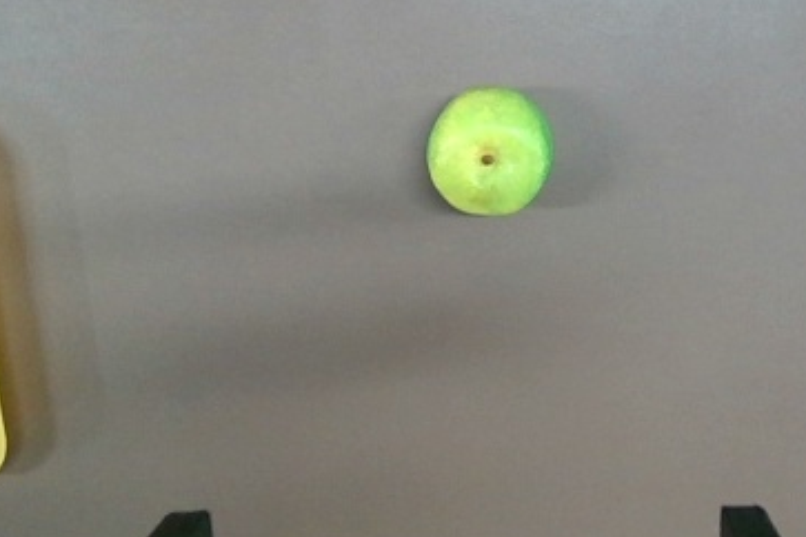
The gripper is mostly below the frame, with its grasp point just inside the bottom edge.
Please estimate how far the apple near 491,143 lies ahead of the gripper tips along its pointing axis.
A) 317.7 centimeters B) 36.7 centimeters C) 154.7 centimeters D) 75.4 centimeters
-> B) 36.7 centimeters
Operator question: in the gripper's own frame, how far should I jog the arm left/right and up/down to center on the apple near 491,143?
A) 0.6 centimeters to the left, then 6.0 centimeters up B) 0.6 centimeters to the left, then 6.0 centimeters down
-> A) 0.6 centimeters to the left, then 6.0 centimeters up
